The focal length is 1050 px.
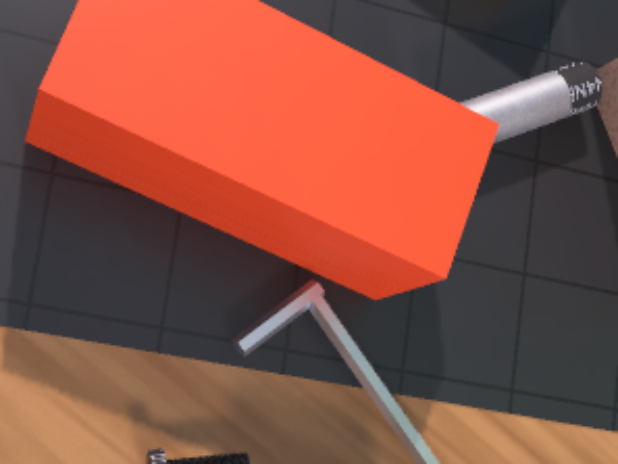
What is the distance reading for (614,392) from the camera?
316 millimetres

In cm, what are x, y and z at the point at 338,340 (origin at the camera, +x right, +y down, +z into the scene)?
(0.8, 3.0, 28.5)

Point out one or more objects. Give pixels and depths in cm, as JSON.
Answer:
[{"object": "block", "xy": [259, 123], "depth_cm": 24.6}, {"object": "hex key", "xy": [363, 373], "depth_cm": 28.5}]

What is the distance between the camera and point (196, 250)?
28.1 centimetres

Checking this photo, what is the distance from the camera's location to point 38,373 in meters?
0.261

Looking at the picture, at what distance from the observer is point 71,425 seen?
0.859 ft

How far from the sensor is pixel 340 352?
0.286 m

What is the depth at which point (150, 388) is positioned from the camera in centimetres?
27.0

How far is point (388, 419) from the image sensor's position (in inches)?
11.29

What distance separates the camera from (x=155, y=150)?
24.2cm
